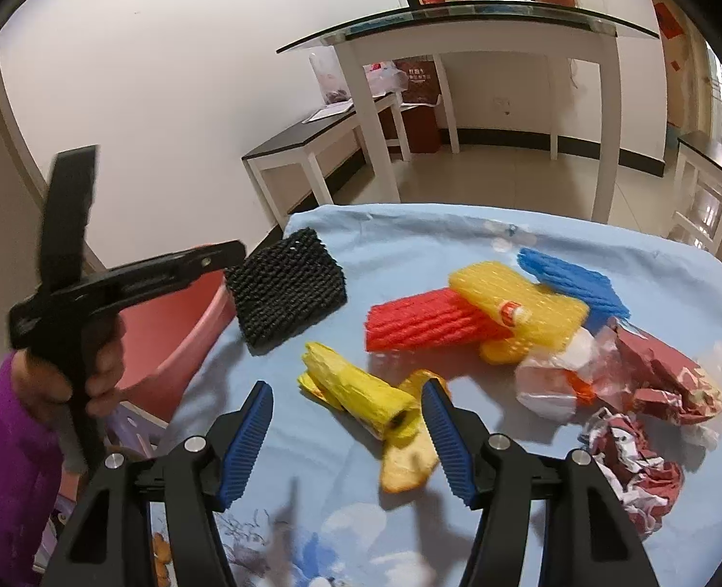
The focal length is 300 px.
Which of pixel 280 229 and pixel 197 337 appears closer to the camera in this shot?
pixel 197 337

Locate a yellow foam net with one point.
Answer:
[361,398]

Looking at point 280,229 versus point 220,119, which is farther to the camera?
point 280,229

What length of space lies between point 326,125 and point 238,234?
20.80 inches

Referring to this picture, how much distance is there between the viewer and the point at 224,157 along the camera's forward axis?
0.932 metres

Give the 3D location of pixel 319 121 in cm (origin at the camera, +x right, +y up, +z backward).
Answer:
(-16.2, 69.9, -105.5)

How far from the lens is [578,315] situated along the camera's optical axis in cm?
13.3

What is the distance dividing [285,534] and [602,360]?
8.17 inches

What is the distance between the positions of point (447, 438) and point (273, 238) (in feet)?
4.046

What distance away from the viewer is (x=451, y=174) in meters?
1.396

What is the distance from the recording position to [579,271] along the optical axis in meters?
0.184

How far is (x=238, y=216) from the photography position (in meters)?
1.043

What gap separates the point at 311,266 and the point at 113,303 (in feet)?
0.551

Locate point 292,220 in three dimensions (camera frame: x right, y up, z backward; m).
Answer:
(-0.082, 0.089, -0.347)

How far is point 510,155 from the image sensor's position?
1.421m

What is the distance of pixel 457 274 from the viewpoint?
17.5 centimetres

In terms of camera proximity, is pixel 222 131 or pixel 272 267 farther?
pixel 222 131

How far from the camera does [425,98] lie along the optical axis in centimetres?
140.6
